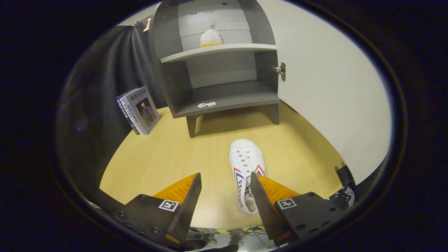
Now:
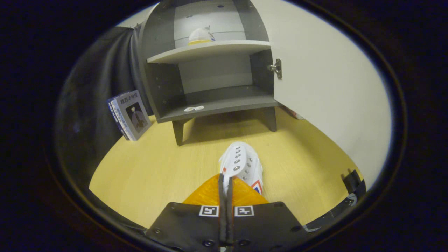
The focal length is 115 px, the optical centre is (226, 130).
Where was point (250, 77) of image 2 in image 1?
[254, 73]
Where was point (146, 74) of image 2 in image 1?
[160, 73]
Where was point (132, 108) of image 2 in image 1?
[142, 104]
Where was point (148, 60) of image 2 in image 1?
[161, 60]
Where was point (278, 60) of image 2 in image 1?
[282, 63]
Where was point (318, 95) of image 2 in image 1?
[315, 99]
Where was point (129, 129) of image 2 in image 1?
[140, 124]
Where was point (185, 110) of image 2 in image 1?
[199, 106]
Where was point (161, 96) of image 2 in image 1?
[174, 93]
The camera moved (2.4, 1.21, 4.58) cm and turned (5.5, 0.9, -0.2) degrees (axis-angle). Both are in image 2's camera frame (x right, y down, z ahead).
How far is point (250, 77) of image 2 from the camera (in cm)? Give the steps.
Same point in image 1: (254, 73)
Lens distortion: too large to triangulate
Estimated depth ≈ 53.0 cm
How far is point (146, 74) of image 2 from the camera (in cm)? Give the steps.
Same point in image 1: (160, 73)
Lens distortion: too large to triangulate
Estimated depth ≈ 20.3 cm
